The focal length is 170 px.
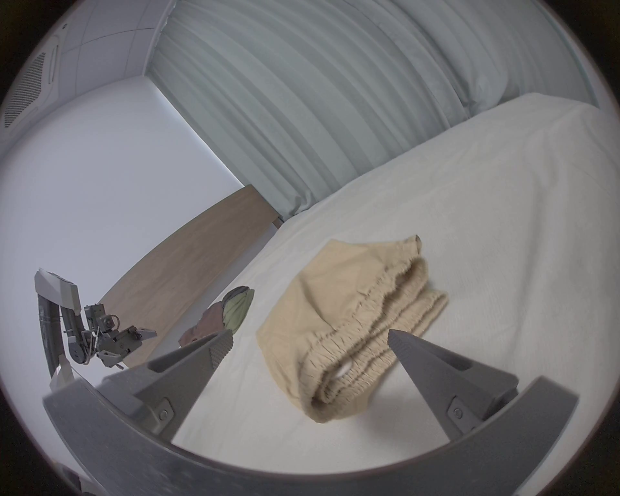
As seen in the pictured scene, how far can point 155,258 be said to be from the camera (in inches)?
29.71

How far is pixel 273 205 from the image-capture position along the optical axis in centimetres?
136.0

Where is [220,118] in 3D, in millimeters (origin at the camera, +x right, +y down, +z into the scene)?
(-704, -1036, 1024)

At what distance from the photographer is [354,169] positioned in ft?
3.305

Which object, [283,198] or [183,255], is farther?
[283,198]

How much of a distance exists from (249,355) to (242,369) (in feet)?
0.108

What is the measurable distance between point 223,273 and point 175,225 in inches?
18.68

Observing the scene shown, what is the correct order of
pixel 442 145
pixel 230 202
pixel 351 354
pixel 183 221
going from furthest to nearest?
1. pixel 230 202
2. pixel 183 221
3. pixel 442 145
4. pixel 351 354

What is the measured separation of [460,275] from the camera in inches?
5.61

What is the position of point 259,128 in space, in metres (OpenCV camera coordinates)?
(-0.353, -0.853, 1.004)

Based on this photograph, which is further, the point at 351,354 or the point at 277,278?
the point at 277,278

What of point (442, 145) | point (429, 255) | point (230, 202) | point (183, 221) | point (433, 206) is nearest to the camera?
point (429, 255)

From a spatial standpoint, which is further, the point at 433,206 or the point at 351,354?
the point at 433,206

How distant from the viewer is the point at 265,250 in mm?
1022

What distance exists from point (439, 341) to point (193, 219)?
1.271 meters

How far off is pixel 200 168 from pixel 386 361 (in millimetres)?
1606

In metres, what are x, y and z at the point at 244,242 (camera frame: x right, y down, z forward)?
(-0.468, -0.047, 1.174)

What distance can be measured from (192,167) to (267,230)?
0.829 m

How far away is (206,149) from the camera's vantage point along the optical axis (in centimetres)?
122.7

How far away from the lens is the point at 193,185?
1.085m

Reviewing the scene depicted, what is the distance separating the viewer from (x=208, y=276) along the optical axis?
92.9 cm

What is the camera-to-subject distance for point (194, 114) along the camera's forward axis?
1.026 metres

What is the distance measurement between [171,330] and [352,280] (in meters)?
1.017
